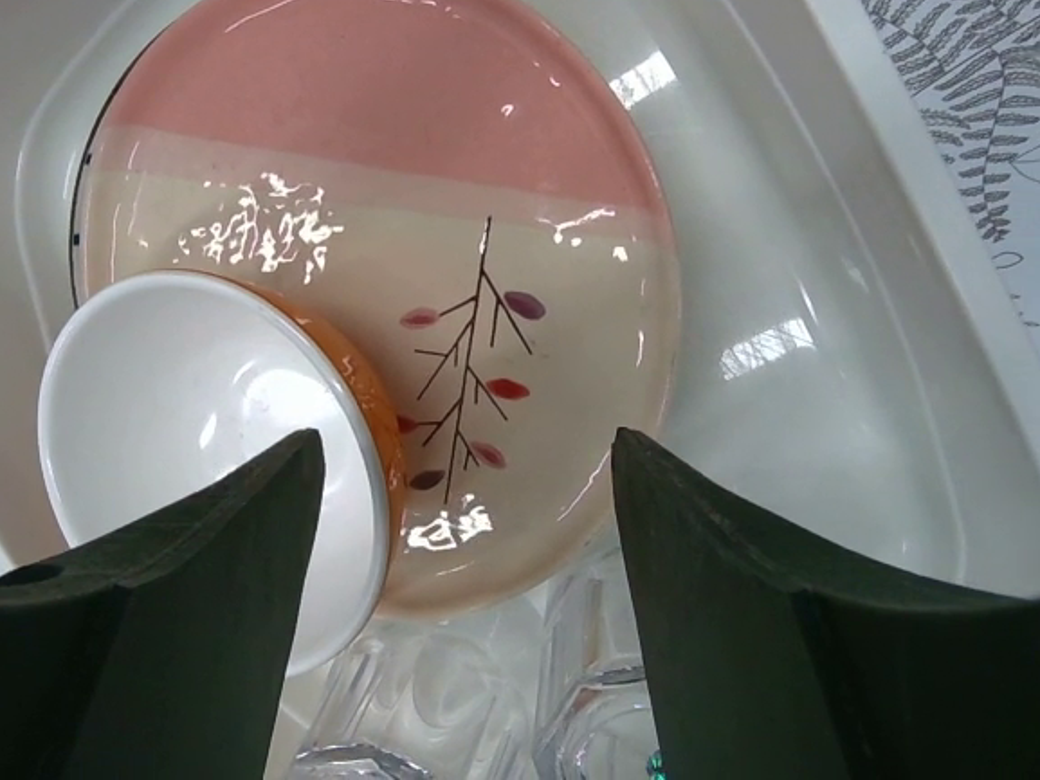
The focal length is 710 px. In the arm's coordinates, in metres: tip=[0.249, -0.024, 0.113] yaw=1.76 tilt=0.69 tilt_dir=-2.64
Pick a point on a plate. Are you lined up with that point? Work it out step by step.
Plate: at (361, 136)
Where the gripper would land if lowered straight down: (525, 373)
Gap right in the image ≈ -0.052 m
Gap up in the image ≈ 0.070 m
Image right, in the arm's axes = (cos(yaw), sin(yaw)) = (cos(1.76), sin(1.76)) = (-0.188, 0.982)
Image up, in the arm's axes = (-sin(yaw), cos(yaw)) = (-0.982, -0.188)
Move = gap right · image right + gap up · image up = -0.052 · (-0.188, 0.982) + 0.070 · (-0.982, -0.188) = (-0.059, -0.064) m
Target = tip + move = (0.249, -0.024) + (-0.059, -0.064) = (0.190, -0.088) m
Length of the move = √((-0.059)² + (-0.064)²) = 0.087 m
Lined up (within 0.02 m)? 0.087 ≥ 0.02, so no
